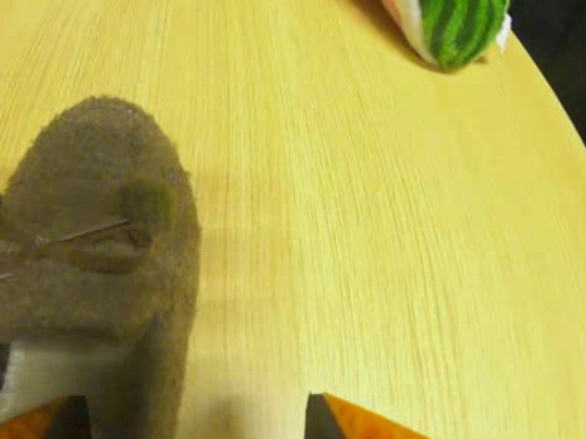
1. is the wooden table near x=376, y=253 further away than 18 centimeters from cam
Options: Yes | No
Yes
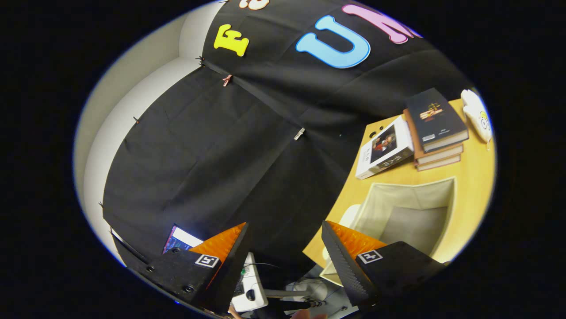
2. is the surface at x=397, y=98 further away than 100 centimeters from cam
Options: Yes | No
No
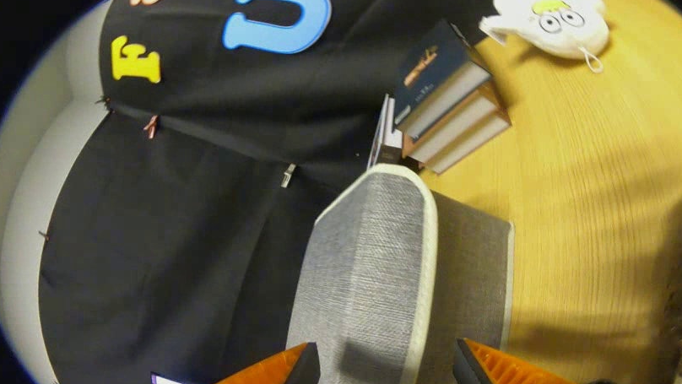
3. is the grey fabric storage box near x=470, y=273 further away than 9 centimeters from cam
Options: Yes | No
Yes
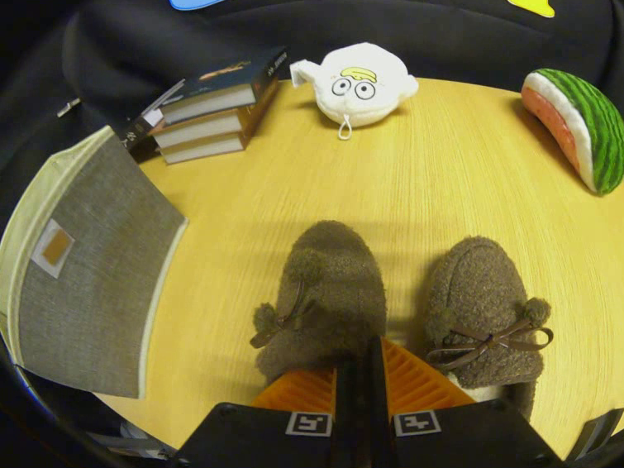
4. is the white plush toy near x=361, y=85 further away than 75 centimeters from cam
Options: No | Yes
No
